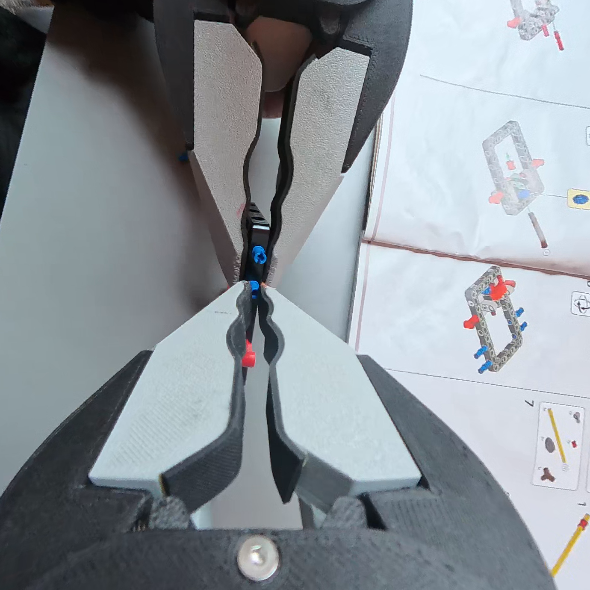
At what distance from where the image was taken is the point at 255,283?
5.80 inches

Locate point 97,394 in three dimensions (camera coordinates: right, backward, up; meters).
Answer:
(-0.047, -0.075, -0.024)

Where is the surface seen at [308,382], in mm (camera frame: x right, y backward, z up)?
(3, -86, -23)

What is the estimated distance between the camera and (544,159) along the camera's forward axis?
10.75 inches

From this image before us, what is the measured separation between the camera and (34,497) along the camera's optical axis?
0.174 feet

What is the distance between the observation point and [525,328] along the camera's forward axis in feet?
0.834

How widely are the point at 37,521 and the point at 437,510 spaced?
68mm

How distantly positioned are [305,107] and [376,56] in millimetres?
30

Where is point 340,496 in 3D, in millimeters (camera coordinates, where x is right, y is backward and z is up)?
(8, -63, -38)

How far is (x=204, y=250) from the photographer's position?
0.767 ft

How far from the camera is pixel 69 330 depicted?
0.694ft

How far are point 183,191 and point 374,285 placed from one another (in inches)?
5.78

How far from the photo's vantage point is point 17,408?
0.651ft

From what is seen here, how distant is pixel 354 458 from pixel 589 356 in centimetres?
26.7

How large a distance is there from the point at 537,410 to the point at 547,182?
0.157 meters

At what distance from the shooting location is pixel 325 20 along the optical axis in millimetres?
132

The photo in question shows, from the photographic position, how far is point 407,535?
0.183ft
